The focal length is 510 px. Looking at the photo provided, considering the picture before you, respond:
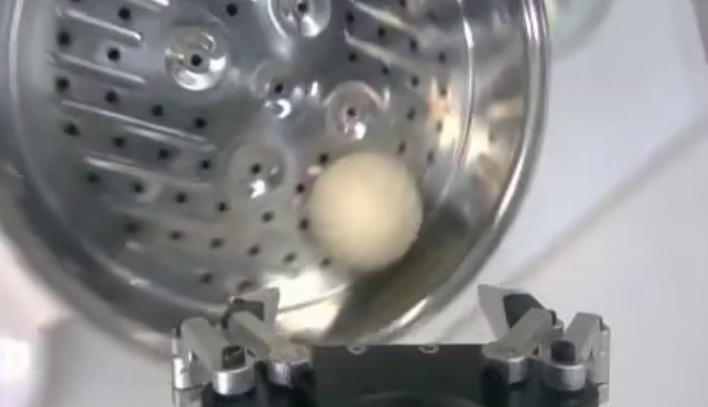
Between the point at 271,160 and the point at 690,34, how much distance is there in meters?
0.588

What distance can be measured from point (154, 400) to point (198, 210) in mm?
240

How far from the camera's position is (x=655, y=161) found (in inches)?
24.19

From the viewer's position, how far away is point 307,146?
321 millimetres

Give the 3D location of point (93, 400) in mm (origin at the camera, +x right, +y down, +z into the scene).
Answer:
(-220, 166, 434)

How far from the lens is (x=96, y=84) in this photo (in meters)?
0.267

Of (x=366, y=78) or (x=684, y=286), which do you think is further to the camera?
(x=684, y=286)

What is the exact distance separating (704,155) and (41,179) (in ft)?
2.342

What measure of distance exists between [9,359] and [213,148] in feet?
0.846

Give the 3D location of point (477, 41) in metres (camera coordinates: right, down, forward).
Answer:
(0.082, -0.107, 0.327)

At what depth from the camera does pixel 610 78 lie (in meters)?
0.576

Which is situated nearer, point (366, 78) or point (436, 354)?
point (436, 354)

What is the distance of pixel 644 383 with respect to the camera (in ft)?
1.414

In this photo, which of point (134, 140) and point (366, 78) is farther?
point (366, 78)

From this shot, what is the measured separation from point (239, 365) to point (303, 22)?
0.726ft

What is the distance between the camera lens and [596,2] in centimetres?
55.4

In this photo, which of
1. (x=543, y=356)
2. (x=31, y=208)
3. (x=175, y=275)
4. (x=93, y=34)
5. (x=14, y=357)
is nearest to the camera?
(x=543, y=356)

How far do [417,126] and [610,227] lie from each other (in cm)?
36.9

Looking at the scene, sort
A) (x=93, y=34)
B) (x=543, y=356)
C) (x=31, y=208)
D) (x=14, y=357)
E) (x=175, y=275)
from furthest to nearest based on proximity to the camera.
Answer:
(x=14, y=357) → (x=175, y=275) → (x=93, y=34) → (x=31, y=208) → (x=543, y=356)

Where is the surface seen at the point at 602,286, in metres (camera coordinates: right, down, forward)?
(0.273, 0.090, 0.552)

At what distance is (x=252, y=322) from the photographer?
17.6 centimetres

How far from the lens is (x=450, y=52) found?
337 millimetres

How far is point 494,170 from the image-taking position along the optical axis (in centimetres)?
32.0
